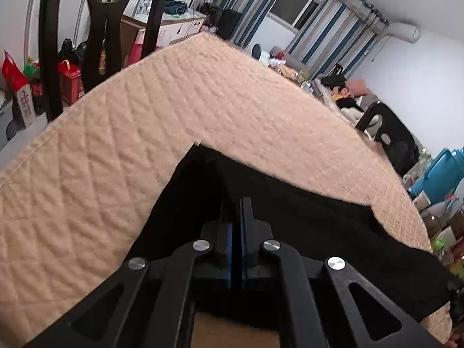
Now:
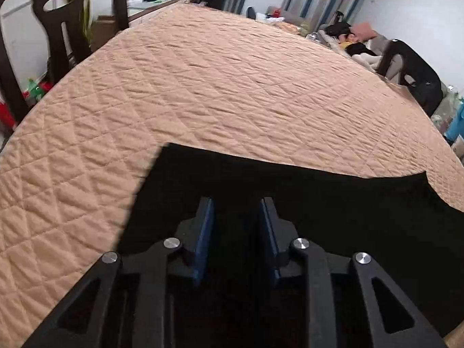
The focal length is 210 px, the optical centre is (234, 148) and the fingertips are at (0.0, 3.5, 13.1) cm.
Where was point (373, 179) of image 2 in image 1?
[327, 198]
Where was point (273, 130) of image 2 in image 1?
[263, 153]
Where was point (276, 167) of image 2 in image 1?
[263, 175]
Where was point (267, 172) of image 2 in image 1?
[254, 180]
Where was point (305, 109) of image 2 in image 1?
[287, 144]
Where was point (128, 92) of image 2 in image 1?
[169, 99]
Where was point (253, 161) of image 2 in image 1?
[248, 168]
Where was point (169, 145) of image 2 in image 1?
[197, 144]
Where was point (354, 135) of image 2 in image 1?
[319, 171]
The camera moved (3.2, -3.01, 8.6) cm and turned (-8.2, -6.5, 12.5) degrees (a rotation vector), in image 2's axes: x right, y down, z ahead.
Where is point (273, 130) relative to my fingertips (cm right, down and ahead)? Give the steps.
In image 1: (263, 153)
Lens distortion: small
Corrected for the turn = (263, 153) rotated by (8.2, 6.5, -12.5) degrees = (285, 114)
Disparity in y = 114 - 130 = -16 px
Pixels from centre = 114 - 148 = -34 px
Depth = (focal length * move down - pixels from centre * move ahead) / disparity = (210 * (-3.01) - (-34) * 8.6) / (-16) = (-632.1 - (-292.4)) / (-16) = -339.7 / (-16) = 21.2 cm
Right of the camera = (x - centre x) * depth / focal length = (273 - 234) * 21.2 / 210 = 3.9 cm
Down from the camera = (y - centre y) * depth / focal length = (130 - 148) * 21.2 / 210 = -1.8 cm
From the fingertips = (right, down, depth) - fingertips = (3.9, -1.8, 21.2) - (0.0, 3.5, 13.1) = (3.9, -5.3, 8.1) cm
Is that point where the fingertips would close? no
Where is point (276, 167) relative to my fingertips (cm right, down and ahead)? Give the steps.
In image 1: (263, 175)
Lens distortion: small
Corrected for the turn = (263, 175) rotated by (8.2, 6.5, -12.5) degrees = (289, 136)
Disparity in y = 136 - 167 = -31 px
Pixels from centre = 136 - 148 = -12 px
Depth = (focal length * move down - pixels from centre * move ahead) / disparity = (210 * (-3.01) - (-12) * 8.6) / (-31) = (-632.1 - (-103.2)) / (-31) = -528.9 / (-31) = 17.1 cm
Right of the camera = (x - centre x) * depth / focal length = (276 - 234) * 17.1 / 210 = 3.4 cm
Down from the camera = (y - centre y) * depth / focal length = (167 - 148) * 17.1 / 210 = 1.5 cm
From the fingertips = (right, down, depth) - fingertips = (3.4, 1.5, 17.1) - (0.0, 3.5, 13.1) = (3.4, -2.0, 4.0) cm
Is that point where the fingertips would close? no
